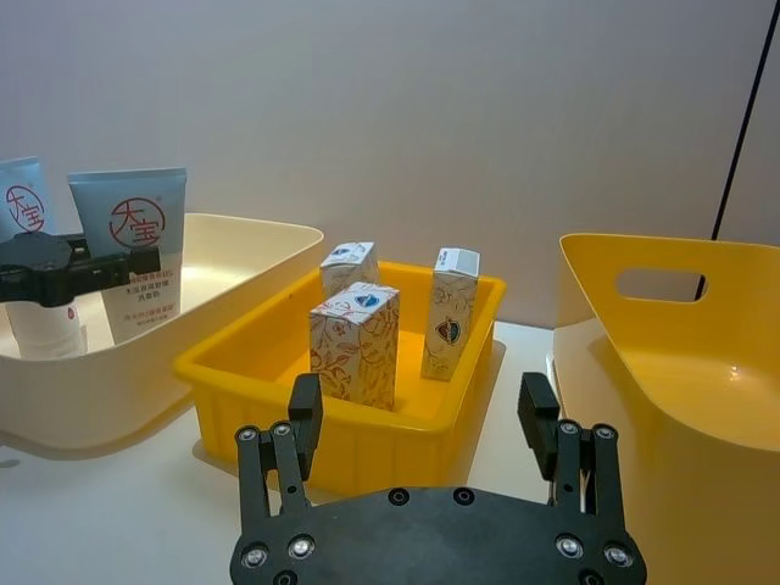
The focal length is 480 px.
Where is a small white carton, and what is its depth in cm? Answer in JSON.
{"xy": [456, 271], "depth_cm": 37.1}
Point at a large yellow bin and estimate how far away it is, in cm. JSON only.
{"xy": [684, 374], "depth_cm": 43.7}
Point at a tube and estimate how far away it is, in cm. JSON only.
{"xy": [131, 210], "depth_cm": 33.9}
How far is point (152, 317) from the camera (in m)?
0.38
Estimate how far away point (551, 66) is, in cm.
42.9
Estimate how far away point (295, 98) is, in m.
0.53
